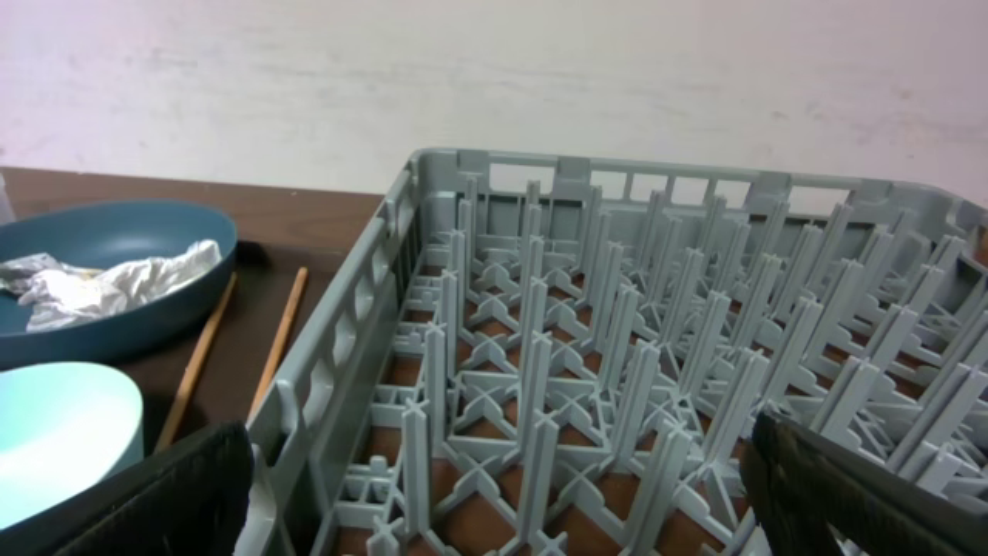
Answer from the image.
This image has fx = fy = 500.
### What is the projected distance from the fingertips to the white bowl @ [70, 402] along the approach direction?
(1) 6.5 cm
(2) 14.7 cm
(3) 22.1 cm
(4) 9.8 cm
(2) 14.7 cm

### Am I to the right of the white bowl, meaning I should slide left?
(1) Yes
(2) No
(1) Yes

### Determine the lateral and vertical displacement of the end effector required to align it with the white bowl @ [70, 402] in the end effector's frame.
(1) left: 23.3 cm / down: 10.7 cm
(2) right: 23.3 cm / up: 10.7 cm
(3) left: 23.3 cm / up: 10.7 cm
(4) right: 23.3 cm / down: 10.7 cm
(1) left: 23.3 cm / down: 10.7 cm

